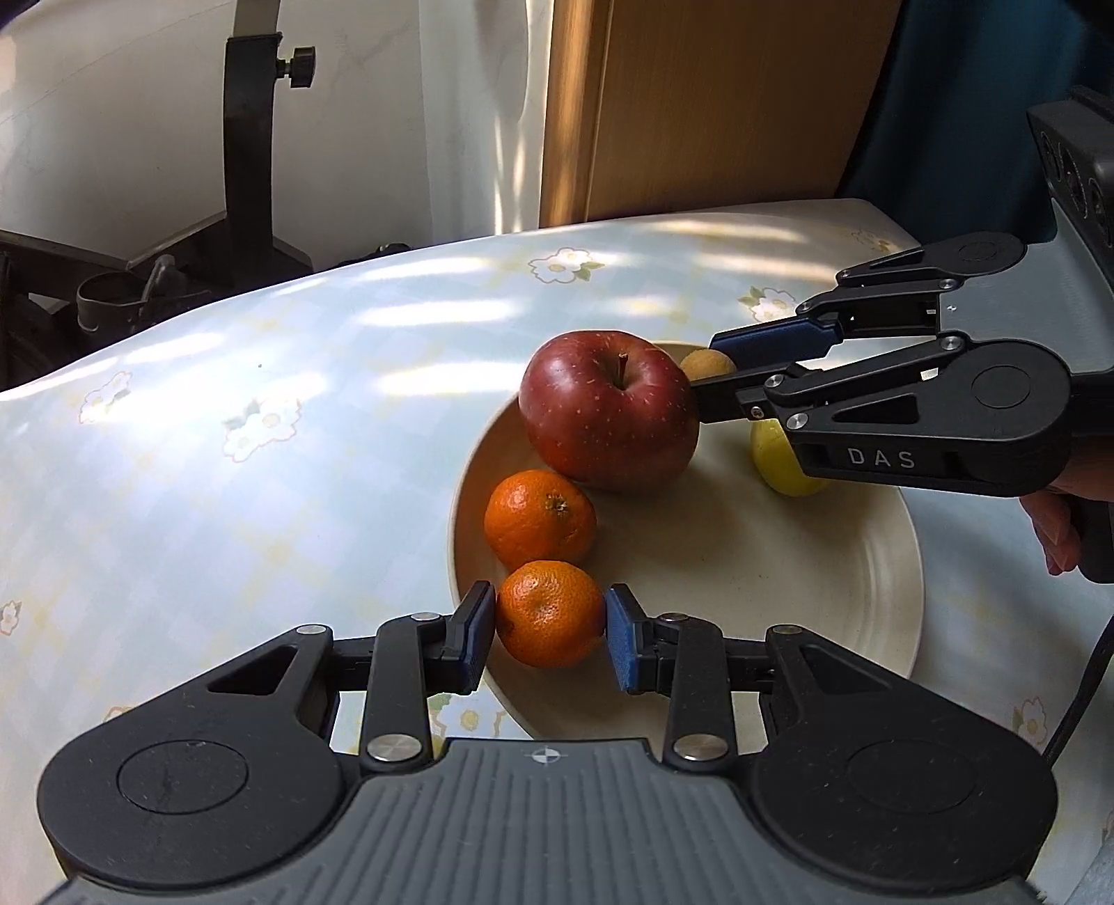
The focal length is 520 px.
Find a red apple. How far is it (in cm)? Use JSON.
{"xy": [610, 412], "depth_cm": 17.1}
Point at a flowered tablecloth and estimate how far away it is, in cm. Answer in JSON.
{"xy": [244, 431], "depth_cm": 22.7}
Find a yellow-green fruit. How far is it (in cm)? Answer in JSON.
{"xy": [773, 466], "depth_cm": 20.5}
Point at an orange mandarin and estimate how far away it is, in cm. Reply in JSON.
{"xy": [539, 518], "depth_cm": 17.4}
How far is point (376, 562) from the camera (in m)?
0.197
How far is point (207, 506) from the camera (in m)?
0.203
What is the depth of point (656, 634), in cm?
10.9
